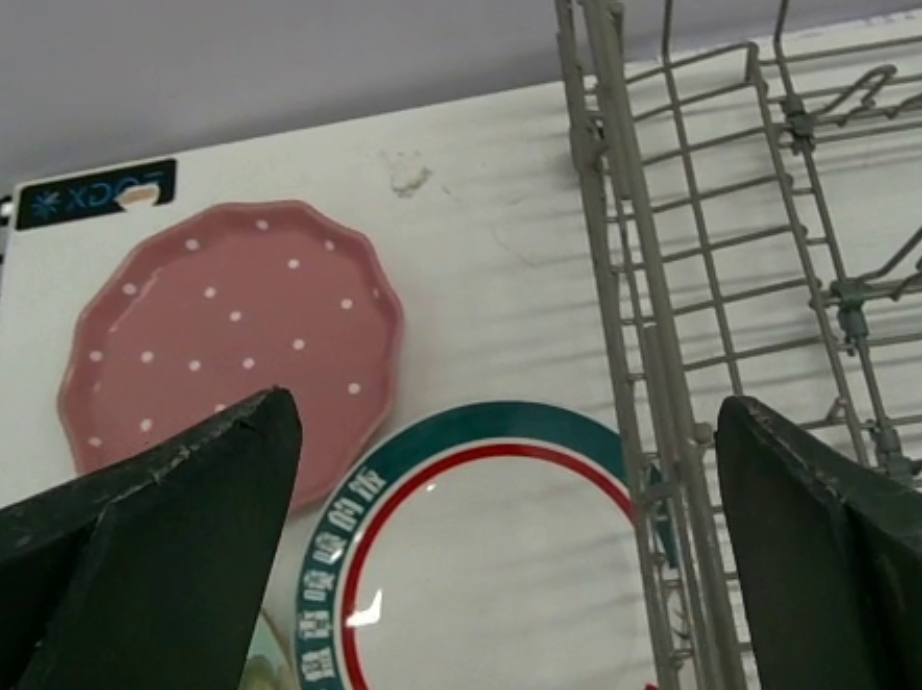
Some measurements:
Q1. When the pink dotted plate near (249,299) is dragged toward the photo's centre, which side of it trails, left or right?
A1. Left

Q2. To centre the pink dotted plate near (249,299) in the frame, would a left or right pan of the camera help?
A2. Left

